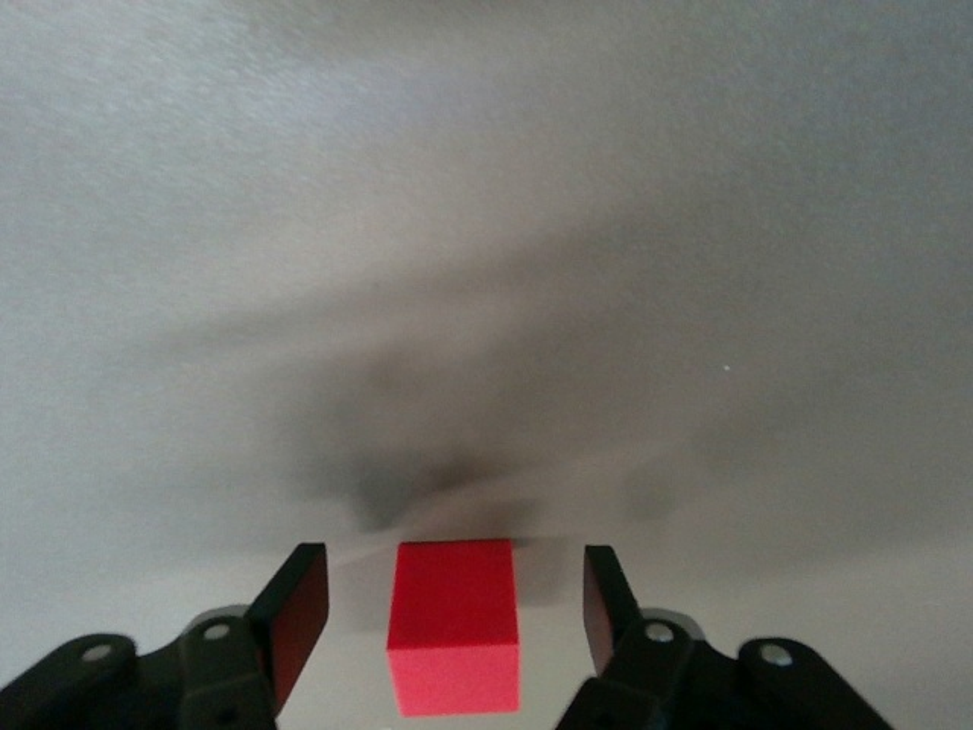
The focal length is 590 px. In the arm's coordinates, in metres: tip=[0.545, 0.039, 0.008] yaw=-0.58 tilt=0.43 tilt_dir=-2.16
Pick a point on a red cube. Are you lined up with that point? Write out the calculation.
Red cube: at (453, 642)
Spot straight below the gripper: (454, 594)
Error right in the image ~ 0.001 m
Error up in the image ~ 0.006 m, after correcting for the viewing angle (in raw pixels, the point is below the landing spot)
Image right, in the arm's axes = (cos(yaw), sin(yaw)) = (cos(-0.58), sin(-0.58)) = (0.836, -0.548)
Image up, in the arm's axes = (-sin(yaw), cos(yaw)) = (0.548, 0.836)
Move = error right * image right + error up * image up = 0.001 * (0.836, -0.548) + 0.006 * (0.548, 0.836) = (0.004, 0.004) m
New position = tip + move = (0.545, 0.039) + (0.004, 0.004) = (0.549, 0.043) m
Length of the move = sqrt(0.004**2 + 0.004**2) = 0.006 m
Lined up (within 0.02 m)? 0.006 < 0.02, so yes
